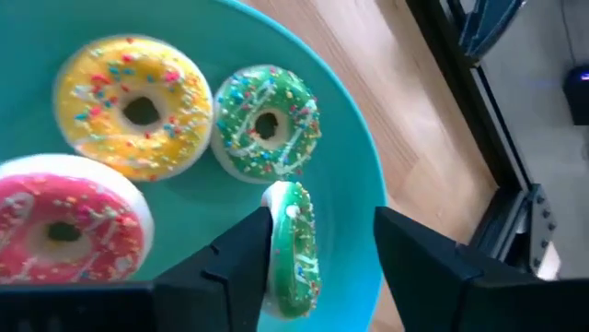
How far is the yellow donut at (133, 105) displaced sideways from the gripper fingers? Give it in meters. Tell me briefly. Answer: 0.067 m to the left, more or less.
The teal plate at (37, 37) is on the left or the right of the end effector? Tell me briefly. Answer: It's left for the teal plate.
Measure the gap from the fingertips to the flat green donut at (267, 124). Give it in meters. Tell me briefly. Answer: Something like 0.047 m.
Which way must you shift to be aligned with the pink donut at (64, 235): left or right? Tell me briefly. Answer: Left.
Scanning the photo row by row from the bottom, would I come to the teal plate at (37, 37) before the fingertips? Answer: No.
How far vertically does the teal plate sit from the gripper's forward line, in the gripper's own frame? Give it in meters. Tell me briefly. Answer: Roughly 0.061 m up.
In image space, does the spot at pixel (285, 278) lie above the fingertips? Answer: No.
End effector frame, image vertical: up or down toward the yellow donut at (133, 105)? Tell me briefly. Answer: Up in the wrist-cam view.
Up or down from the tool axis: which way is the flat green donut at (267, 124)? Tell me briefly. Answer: It's up.
